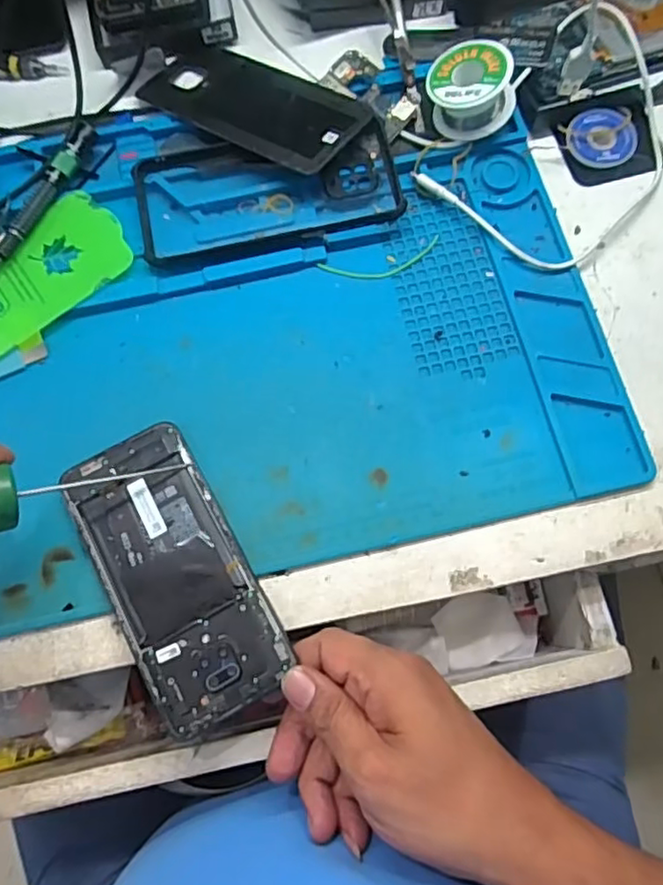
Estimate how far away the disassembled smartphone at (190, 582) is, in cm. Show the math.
Edge pixels: (106, 449), (237, 713)
Physical span parallel to the image plane ~ 16.3 cm
Apparent span = sqrt((237 - 106)**2 + (713 - 449)**2) = 295 px
Focal length ~ 620 px
Distance = focal length * physical span / apparent span = 620 * 16.3 / 295 = 34.3 cm
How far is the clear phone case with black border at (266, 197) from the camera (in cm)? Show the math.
Edge pixels: (139, 221), (394, 162)
Physical span parallel to the image plane ~ 17.3 cm
Apparent span = sqrt((394 - 139)**2 + (221 - 162)**2) = 262 px
Distance = focal length * physical span / apparent span = 620 * 17.3 / 262 = 40.9 cm
